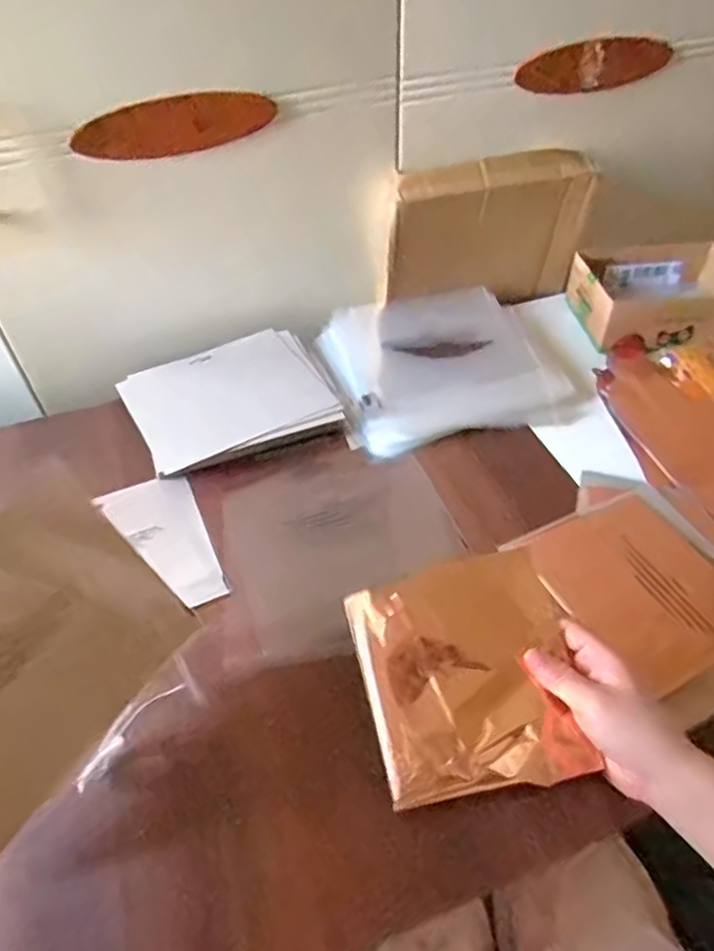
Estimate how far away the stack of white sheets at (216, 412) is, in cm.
67.7
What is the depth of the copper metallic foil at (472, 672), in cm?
43.3
